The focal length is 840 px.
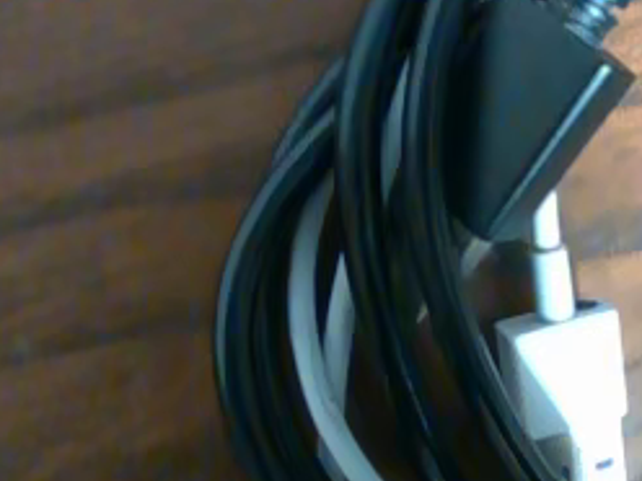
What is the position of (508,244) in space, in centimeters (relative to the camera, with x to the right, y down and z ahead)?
(2.2, 0.0, 9.8)

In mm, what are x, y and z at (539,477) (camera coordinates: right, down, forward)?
(23, 25, 86)

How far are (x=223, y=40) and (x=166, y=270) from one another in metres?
0.03

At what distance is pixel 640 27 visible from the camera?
0.333 feet

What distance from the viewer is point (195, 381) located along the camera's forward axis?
9.5cm

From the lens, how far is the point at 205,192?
0.311 ft

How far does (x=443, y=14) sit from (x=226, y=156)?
28mm

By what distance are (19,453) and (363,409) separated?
1.41 inches

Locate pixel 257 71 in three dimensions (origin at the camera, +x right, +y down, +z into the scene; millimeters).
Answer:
(-6, -18, 95)

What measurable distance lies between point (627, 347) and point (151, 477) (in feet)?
0.19

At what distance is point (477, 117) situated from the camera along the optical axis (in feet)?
0.27

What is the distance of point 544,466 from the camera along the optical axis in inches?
3.41

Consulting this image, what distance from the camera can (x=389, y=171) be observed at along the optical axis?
0.09 metres

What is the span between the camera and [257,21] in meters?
0.10

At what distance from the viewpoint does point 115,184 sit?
0.09 m

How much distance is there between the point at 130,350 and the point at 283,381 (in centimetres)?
1.7

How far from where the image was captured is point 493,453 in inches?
3.41
